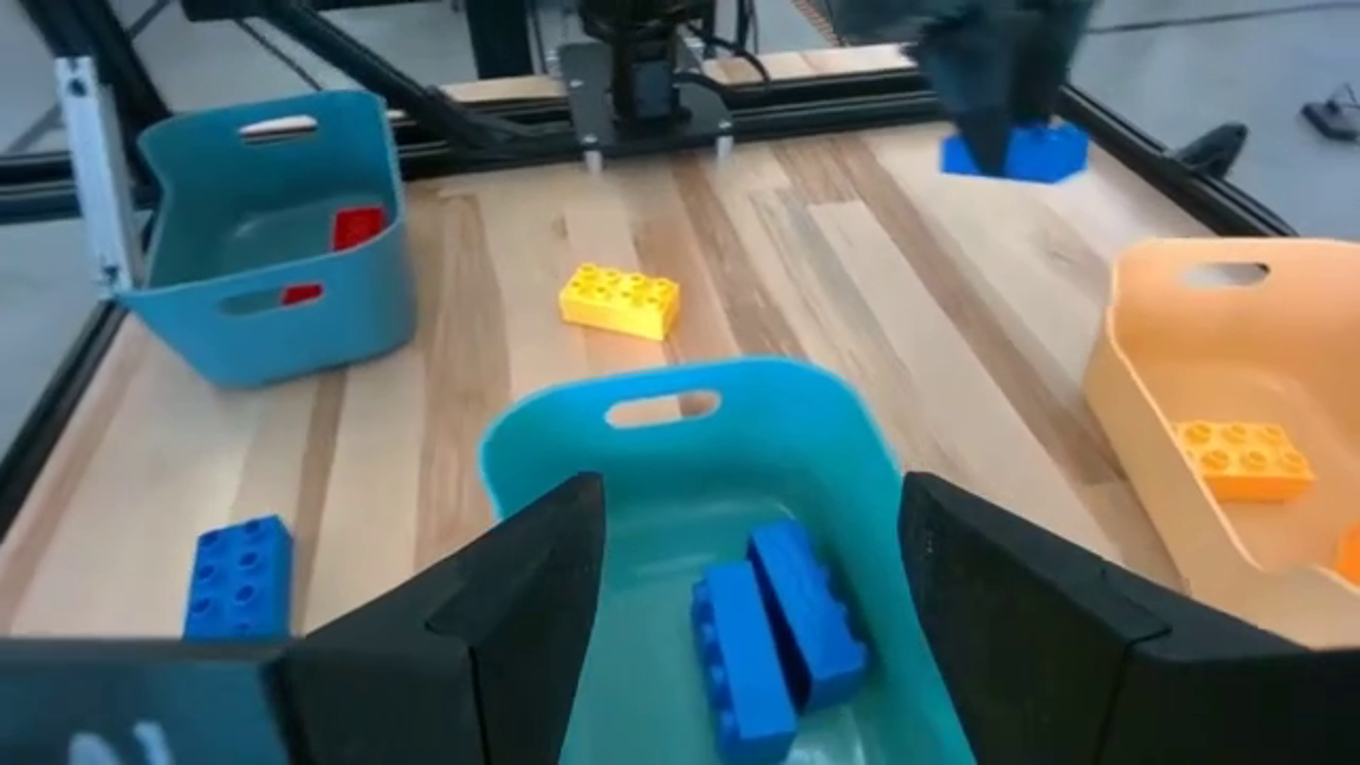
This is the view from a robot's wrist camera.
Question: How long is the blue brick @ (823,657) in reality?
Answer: Roughly 6.9 centimetres.

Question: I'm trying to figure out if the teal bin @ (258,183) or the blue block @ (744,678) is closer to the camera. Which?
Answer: The blue block.

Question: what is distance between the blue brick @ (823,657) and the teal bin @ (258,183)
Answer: Roughly 48.0 centimetres.

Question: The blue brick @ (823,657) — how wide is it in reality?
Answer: Roughly 2.6 centimetres.

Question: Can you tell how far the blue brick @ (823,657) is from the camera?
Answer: Roughly 23.9 centimetres.

